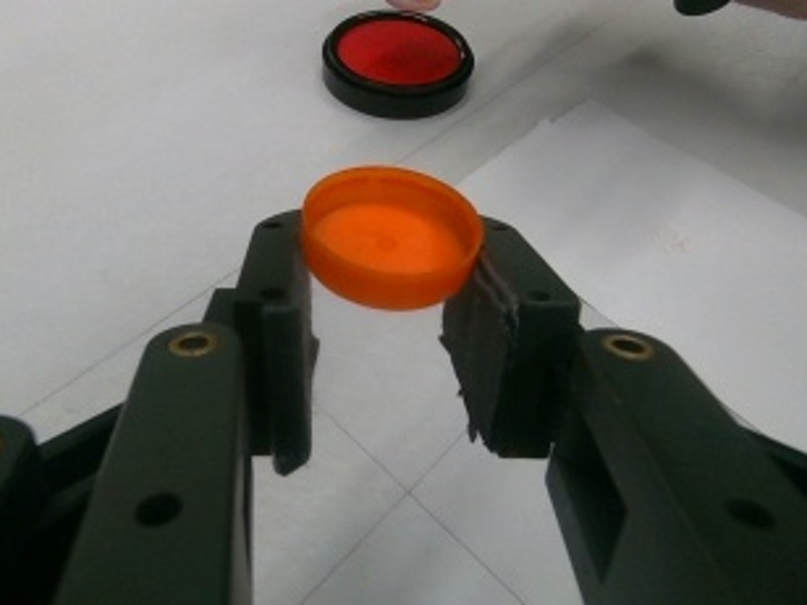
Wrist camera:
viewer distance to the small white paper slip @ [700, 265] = 21 cm
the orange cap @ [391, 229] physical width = 3 cm
